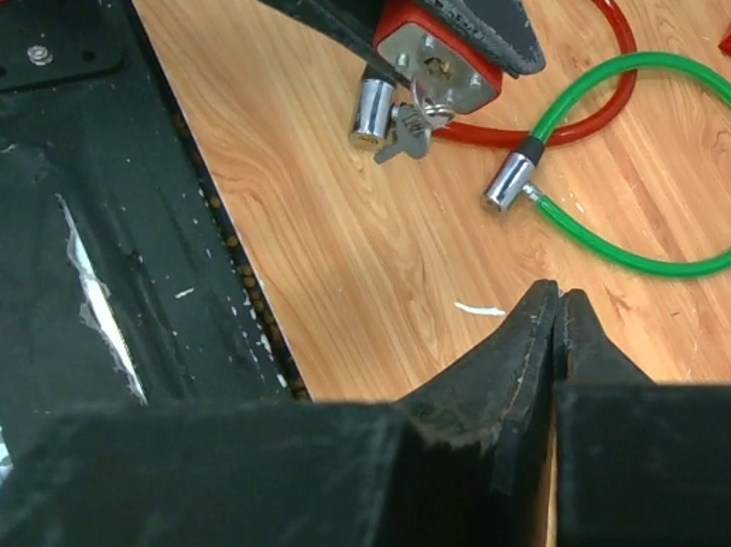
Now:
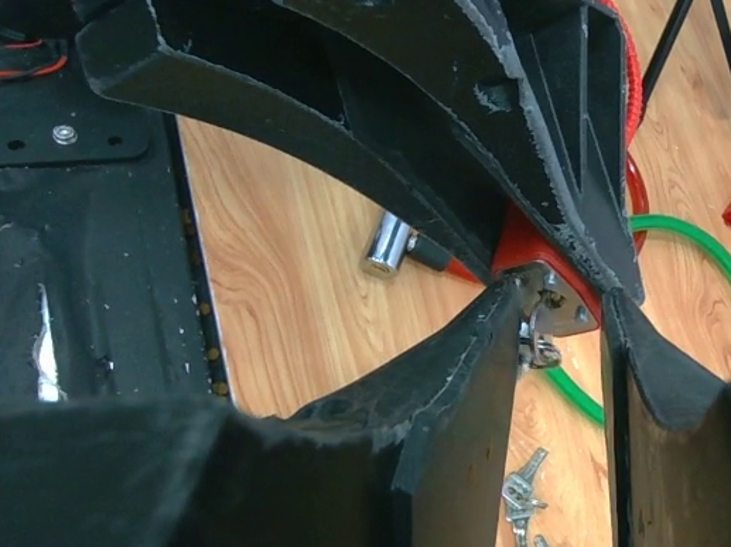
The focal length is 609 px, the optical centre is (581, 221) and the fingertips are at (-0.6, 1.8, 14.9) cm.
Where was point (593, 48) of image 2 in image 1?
out of view
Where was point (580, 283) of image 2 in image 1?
[462, 45]
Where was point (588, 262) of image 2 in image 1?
[461, 19]
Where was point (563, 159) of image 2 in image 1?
out of view
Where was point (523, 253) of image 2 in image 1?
[394, 20]
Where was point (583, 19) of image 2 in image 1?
out of view
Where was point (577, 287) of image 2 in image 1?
[461, 50]
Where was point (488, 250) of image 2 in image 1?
[369, 29]
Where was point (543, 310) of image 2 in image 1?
[435, 82]
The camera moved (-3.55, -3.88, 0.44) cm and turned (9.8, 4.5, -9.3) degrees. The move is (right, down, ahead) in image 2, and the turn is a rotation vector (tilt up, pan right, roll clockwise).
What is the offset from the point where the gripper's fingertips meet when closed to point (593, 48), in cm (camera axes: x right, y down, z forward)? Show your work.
In image 1: out of view, so can't triangulate
Depth ≈ 15.7 cm
Right of the camera = (x - centre x) * depth / focal length = (593 - 581) * 15.7 / 609 = 0.3 cm
Down from the camera = (y - centre y) * depth / focal length = (48 - 221) * 15.7 / 609 = -4.5 cm
From the fingertips = (right, down, depth) - fingertips = (0.3, -4.5, 15.7) - (-0.6, 1.8, 14.9) = (0.9, -6.3, 0.8) cm
Would the fingertips close on that exact spot? no
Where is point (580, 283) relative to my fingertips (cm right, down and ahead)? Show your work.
In image 1: (462, 45)
Lens distortion: small
Corrected for the turn = (462, 45) rotated by (-9.8, -4.5, 9.3) degrees = (438, 131)
Shift in y = 131 - 283 = -152 px
Pixels from centre = 131 - 221 = -90 px
Depth = (focal length * move down - pixels from centre * move ahead) / shift = (609 * (-3.88) - (-90) * 0.44) / (-152) = (-2362.92 - (-39.6)) / (-152) = -2323.32 / (-152) = 15.3 cm
Right of the camera = (x - centre x) * depth / focal length = (580 - 581) * 15.3 / 609 = 0.0 cm
Down from the camera = (y - centre y) * depth / focal length = (283 - 221) * 15.3 / 609 = 1.6 cm
From the fingertips = (right, down, depth) - fingertips = (0.0, 1.6, 15.3) - (-0.6, 1.8, 14.9) = (0.6, -0.2, 0.4) cm
Would the fingertips close on that exact spot? yes
